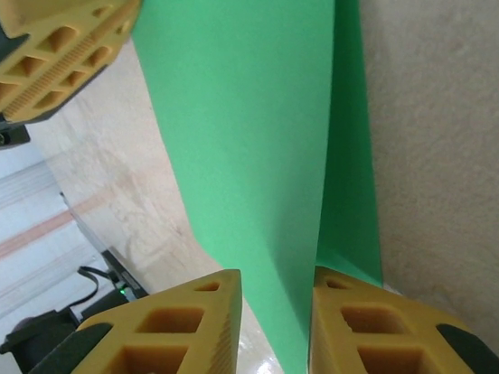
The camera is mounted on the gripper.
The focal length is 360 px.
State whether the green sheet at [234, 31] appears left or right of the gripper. left
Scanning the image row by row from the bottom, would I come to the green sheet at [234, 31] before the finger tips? no
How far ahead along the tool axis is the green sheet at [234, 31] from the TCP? 24 millimetres
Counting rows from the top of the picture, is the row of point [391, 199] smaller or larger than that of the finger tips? smaller
